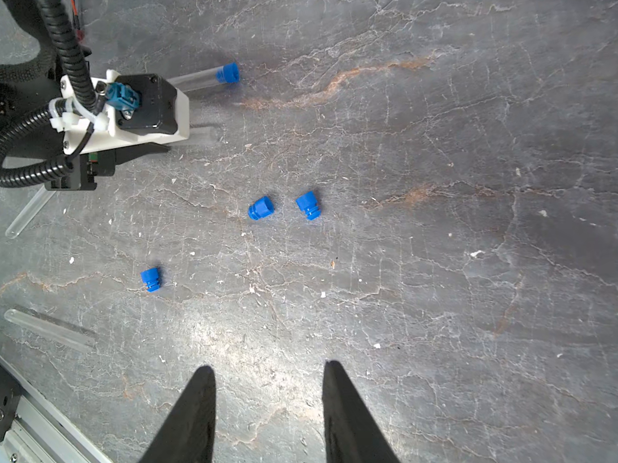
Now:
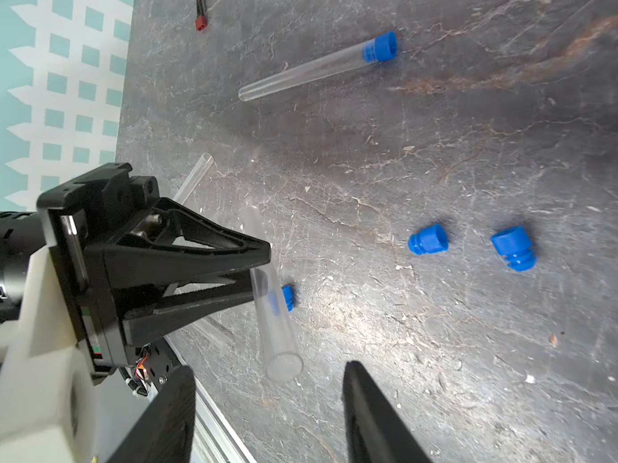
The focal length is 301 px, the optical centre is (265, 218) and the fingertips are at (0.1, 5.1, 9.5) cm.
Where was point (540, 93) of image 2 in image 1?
[317, 111]
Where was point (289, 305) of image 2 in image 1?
[155, 286]
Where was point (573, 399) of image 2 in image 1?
[344, 300]
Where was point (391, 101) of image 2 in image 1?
[236, 112]
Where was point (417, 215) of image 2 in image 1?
[254, 193]
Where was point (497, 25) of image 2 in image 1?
[295, 69]
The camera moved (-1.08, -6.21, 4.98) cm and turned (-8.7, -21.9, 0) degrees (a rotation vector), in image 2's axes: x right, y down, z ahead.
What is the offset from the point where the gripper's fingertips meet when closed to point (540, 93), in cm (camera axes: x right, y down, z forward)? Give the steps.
Same point in image 1: (317, 111)
Lens distortion: small
Without the rotation = (317, 111) rotated by (8.7, 21.9, 0) degrees = (461, 32)
Shift in x = 461 − 540 = -79 px
Pixels from centre = 461 − 265 = 196 px
Depth = (focal length × move right − pixels from centre × move ahead) ÷ shift = (301 × (-1.08) − 196 × 4.98) ÷ (-79) = (-325.08 − 976.08) ÷ (-79) = -1301.16 ÷ (-79) = 16.5 cm
Right of the camera ≈ 15.1 cm
Down from the camera ≈ -6.4 cm
Offset = (right, down, depth) − fingertips = (15.1, -6.4, 16.5) − (0.1, 5.1, 9.5) = (15.0, -11.5, 7.0) cm
Would closing now pinch that exact spot? no
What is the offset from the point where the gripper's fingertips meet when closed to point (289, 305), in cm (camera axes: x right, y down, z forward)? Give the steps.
Same point in image 1: (155, 286)
Lens distortion: small
Without the rotation = (155, 286) rotated by (8.7, 21.9, 0) degrees = (276, 236)
Shift in y = 236 − 305 = -69 px
Pixels from centre = 236 − 218 = 18 px
Depth = (focal length × move down − pixels from centre × move ahead) ÷ shift = (301 × (-6.21) − 18 × 4.98) ÷ (-69) = (-1869.21 − 89.64) ÷ (-69) = -1958.85 ÷ (-69) = 28.4 cm
Right of the camera ≈ 2.3 cm
Down from the camera ≈ 7.6 cm
Offset = (right, down, depth) − fingertips = (2.3, 7.6, 28.4) − (0.1, 5.1, 9.5) = (2.2, 2.5, 18.9) cm
Would closing now pinch that exact spot? no
